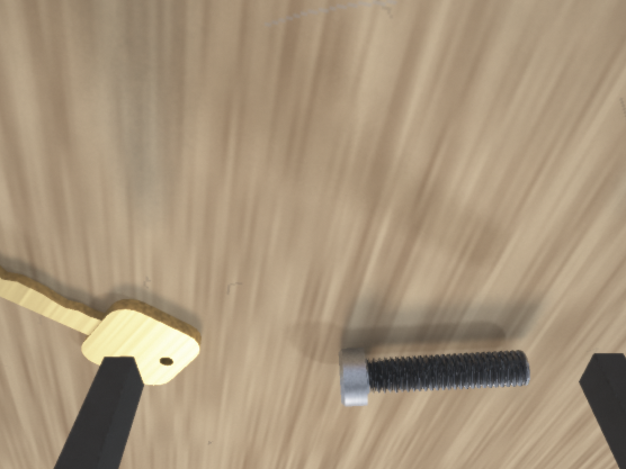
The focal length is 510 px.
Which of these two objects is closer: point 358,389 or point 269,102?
point 269,102

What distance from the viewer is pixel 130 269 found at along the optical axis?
0.13m

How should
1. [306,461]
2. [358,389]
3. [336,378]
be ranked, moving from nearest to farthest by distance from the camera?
1. [358,389]
2. [336,378]
3. [306,461]

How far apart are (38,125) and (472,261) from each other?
10.1 cm

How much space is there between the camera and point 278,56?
0.309 feet

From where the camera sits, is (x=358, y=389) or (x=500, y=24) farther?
(x=358, y=389)

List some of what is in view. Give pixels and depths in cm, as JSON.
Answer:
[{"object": "key", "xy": [108, 330], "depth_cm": 13.5}, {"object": "bolt", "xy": [428, 372], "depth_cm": 13.8}]

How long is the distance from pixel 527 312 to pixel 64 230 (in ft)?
0.39

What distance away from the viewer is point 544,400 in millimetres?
164

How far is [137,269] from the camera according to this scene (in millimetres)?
127

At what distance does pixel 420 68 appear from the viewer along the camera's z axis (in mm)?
96

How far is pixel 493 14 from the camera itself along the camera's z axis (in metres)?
0.09

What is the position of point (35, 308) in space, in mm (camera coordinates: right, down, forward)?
(-70, 19, 131)

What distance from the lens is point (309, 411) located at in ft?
0.55

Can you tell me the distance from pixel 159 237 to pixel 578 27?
9.7 centimetres

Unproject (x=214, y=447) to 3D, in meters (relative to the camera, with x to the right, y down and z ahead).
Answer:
(-0.034, 0.074, 0.179)

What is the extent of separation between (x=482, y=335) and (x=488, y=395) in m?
0.03

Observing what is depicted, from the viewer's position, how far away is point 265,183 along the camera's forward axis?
11.2 cm
